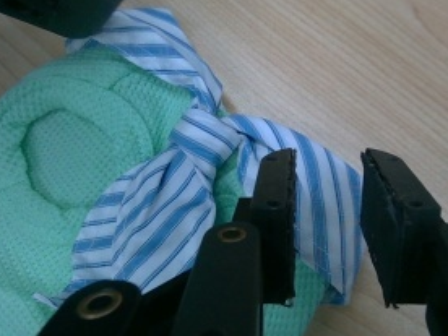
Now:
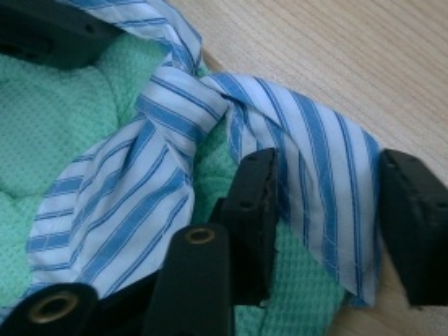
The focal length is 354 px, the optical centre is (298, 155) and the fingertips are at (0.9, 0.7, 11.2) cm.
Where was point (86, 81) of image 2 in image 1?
[125, 118]
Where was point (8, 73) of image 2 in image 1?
[57, 105]
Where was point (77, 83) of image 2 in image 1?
[117, 119]
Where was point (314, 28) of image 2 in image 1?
[299, 83]
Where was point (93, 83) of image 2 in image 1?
[131, 120]
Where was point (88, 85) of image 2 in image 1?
[127, 121]
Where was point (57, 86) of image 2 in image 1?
[100, 120]
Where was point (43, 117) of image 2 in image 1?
[87, 144]
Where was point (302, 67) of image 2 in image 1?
[290, 113]
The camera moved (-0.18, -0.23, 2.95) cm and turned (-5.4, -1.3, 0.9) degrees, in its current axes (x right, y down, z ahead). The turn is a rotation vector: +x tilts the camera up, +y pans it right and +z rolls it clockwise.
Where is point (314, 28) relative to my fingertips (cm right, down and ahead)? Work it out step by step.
Match in image 1: (299, 83)
Lens distortion: small
With the camera's turn undone = (299, 83) rotated by (5.4, 1.3, -0.9) degrees = (306, 47)
Parallax in y = 47 - 28 = 19 px
Pixels from centre = 47 - 155 = -108 px
Depth = (focal length * move down - pixels from centre * move ahead) / parallax = (354 * (-0.23) - (-108) * 2.95) / 19 = (-81.42 - (-318.6)) / 19 = 237.18 / 19 = 12.5 cm
Right of the camera = (x - centre x) * depth / focal length = (314 - 298) * 12.5 / 354 = 0.6 cm
Down from the camera = (y - centre y) * depth / focal length = (28 - 155) * 12.5 / 354 = -4.5 cm
Offset = (right, down, depth) - fingertips = (0.6, -4.5, 12.5) - (0.9, 0.7, 11.2) = (-0.3, -5.2, 1.3) cm
Between the fingers? no
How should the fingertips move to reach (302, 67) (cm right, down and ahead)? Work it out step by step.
Match in image 1: (290, 113)
Lens distortion: small
With the camera's turn undone = (290, 113) rotated by (5.4, 1.3, -0.9) degrees = (297, 79)
Parallax in y = 79 - 67 = 12 px
Pixels from centre = 79 - 155 = -76 px
Depth = (focal length * move down - pixels from centre * move ahead) / parallax = (354 * (-0.23) - (-76) * 2.95) / 12 = (-81.42 - (-224.2)) / 12 = 142.78 / 12 = 11.9 cm
Right of the camera = (x - centre x) * depth / focal length = (302 - 298) * 11.9 / 354 = 0.1 cm
Down from the camera = (y - centre y) * depth / focal length = (67 - 155) * 11.9 / 354 = -3.0 cm
Offset = (right, down, depth) - fingertips = (0.1, -3.0, 11.9) - (0.9, 0.7, 11.2) = (-0.8, -3.7, 0.7) cm
Between the fingers? no
